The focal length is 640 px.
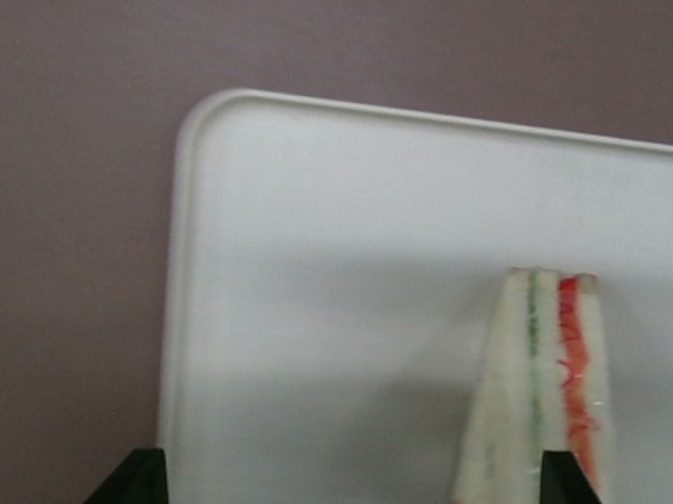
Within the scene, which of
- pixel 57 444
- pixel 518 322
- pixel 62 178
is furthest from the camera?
pixel 57 444

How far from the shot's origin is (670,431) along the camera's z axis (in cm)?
34.1

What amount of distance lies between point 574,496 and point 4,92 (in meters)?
0.333

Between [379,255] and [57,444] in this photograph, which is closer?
[379,255]

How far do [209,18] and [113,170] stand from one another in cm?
9.2

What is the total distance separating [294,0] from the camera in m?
0.322

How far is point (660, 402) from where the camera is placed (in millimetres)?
339

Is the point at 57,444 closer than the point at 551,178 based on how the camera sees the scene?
No

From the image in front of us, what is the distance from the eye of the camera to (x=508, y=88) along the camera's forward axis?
321 millimetres

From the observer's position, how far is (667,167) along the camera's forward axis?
320 mm

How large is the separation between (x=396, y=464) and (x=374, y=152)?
0.174 metres

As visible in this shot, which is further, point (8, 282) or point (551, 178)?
point (8, 282)

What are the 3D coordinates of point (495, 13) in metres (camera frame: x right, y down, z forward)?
(0.081, -0.122, 0.316)

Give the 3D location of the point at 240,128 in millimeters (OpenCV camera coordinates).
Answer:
(-48, -64, 332)

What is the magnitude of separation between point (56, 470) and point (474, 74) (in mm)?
316

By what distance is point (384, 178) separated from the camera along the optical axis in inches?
13.06

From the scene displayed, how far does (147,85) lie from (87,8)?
4.6 centimetres

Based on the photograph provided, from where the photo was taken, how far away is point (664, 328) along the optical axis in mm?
333

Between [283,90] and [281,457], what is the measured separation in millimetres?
201

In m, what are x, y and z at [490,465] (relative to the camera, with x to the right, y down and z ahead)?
(0.079, 0.110, 0.317)

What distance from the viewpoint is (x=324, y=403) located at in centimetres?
35.3

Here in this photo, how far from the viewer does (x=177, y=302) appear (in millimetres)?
349

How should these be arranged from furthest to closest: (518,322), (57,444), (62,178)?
1. (57,444)
2. (62,178)
3. (518,322)
